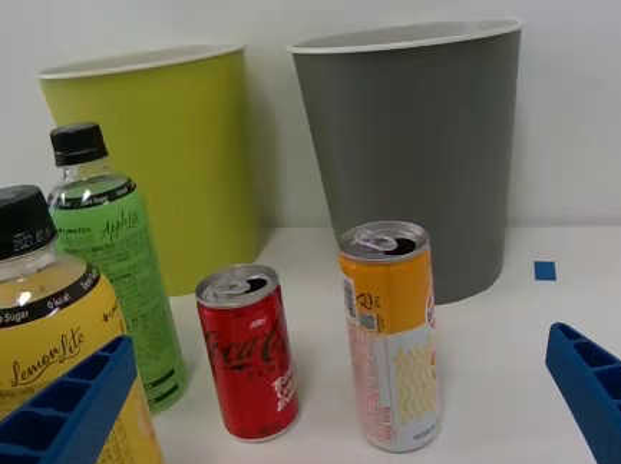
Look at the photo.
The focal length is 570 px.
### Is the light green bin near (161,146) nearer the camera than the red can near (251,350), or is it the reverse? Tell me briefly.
Closer: the red can

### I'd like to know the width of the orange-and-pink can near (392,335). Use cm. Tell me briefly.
Around 5.0 cm, I'd say.

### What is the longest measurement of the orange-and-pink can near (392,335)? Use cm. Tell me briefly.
It comes to about 14.0 cm.

